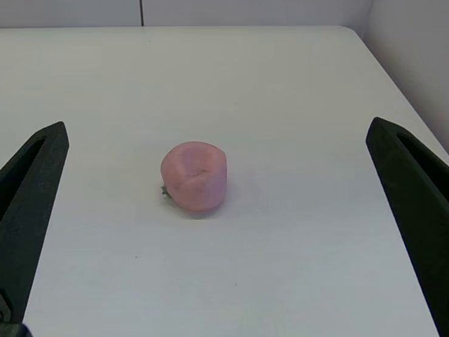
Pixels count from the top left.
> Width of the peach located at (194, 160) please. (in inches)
2.3
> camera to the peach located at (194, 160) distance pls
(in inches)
13.9
